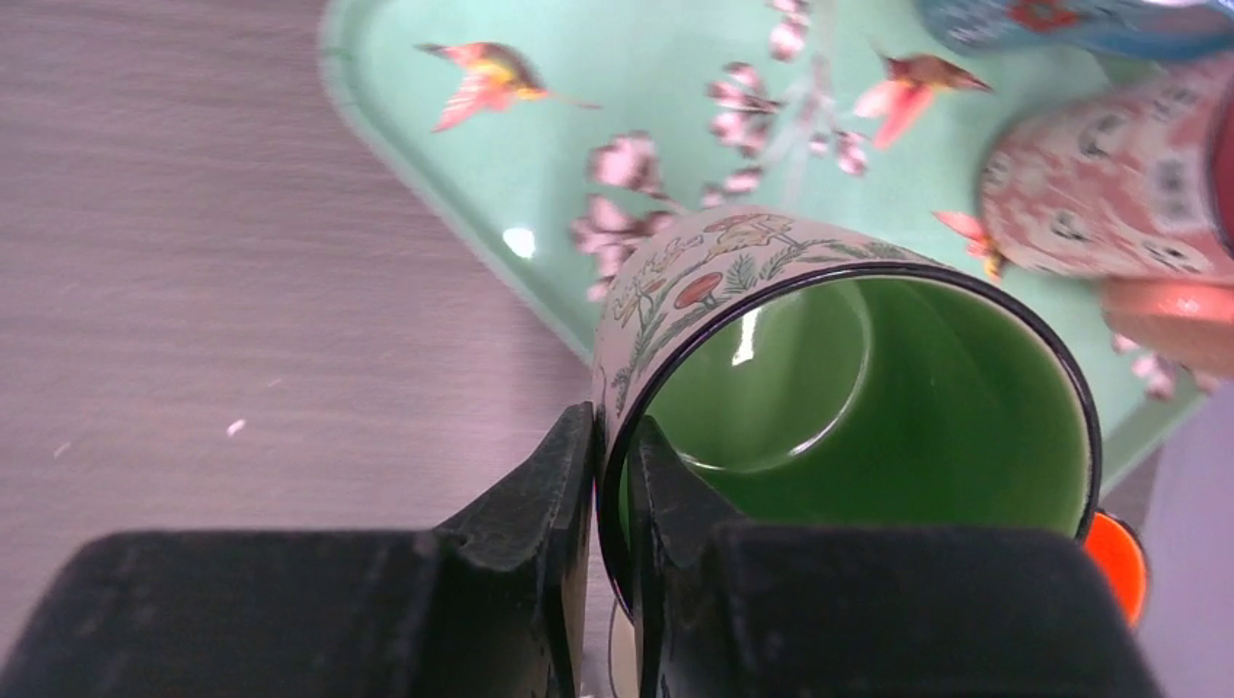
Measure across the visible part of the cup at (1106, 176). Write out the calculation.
Physical size ≈ 7.6 cm
Edge pixels: (1106, 95), (1106, 277)
Size in the image = 277 - 95 = 182 px
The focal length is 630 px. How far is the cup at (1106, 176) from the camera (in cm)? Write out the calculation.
Depth = focal length · physical size / size in the image = 630 · 7.6 / 182 = 26.3 cm
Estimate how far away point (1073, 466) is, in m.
0.14
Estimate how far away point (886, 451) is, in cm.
18.5
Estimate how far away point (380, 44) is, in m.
0.29
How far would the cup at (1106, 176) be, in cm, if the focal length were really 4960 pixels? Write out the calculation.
Depth = focal length · physical size / size in the image = 4960 · 7.6 / 182 = 207.1 cm
